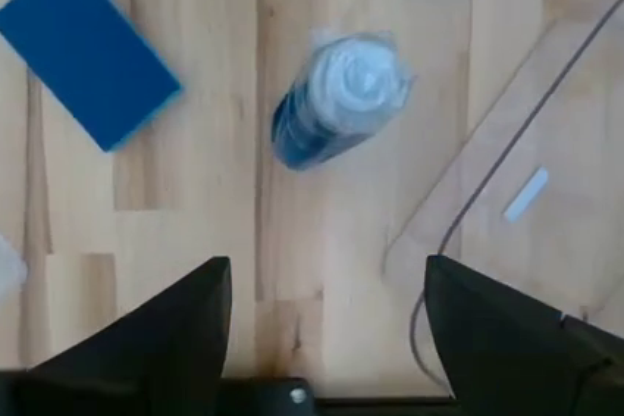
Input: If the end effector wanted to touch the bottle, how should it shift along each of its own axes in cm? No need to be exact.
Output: Move the gripper 1 cm right, 3 cm up and 5 cm forward.
